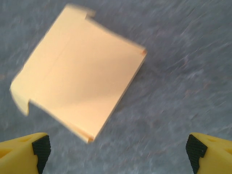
Along the tool's pointing axis, how far past the tip is the box at column 80, row 83? Reply in plain English. 11.0 cm or so.
teleop check: sideways distance from claw to the box at column 80, row 83? Reply in plain English. Estimate: 5.3 cm to the left.
